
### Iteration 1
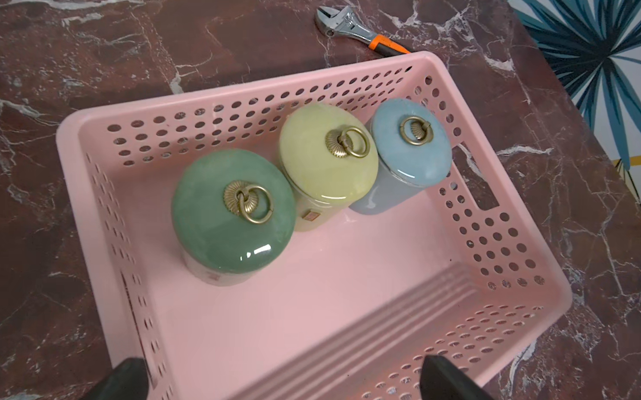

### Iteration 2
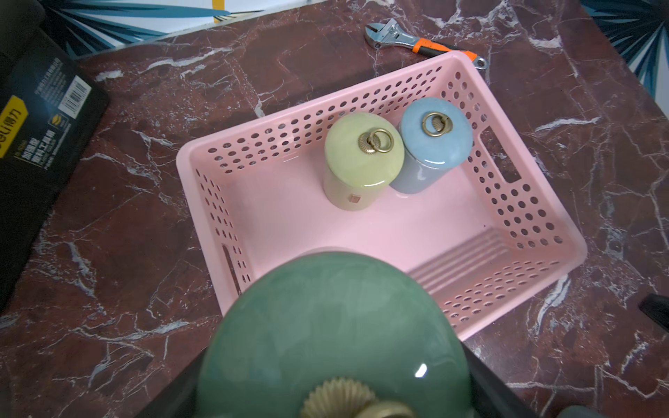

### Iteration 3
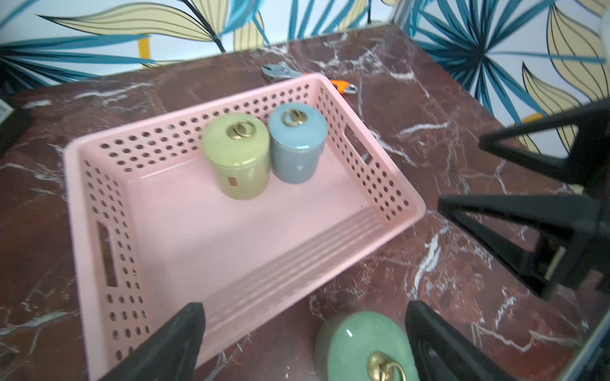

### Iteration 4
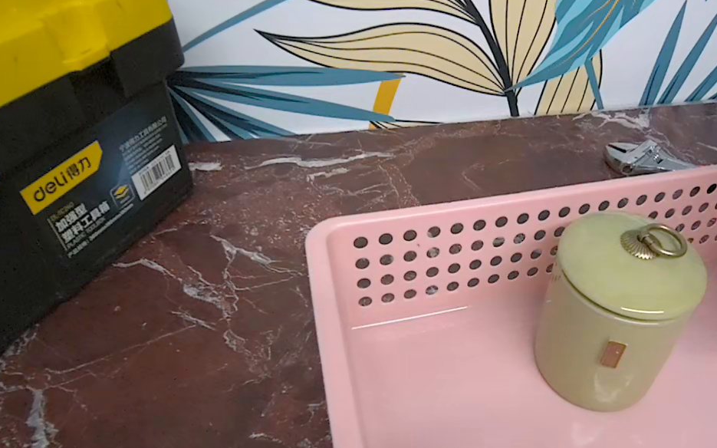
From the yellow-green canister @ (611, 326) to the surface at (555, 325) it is 1.5 inches.
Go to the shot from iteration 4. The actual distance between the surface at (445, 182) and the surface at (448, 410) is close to 8.7 inches.
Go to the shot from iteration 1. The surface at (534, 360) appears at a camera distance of 13.8 inches.
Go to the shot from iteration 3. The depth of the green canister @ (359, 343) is 7.1 inches.
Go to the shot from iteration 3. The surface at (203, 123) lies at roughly 11.8 inches from the camera.
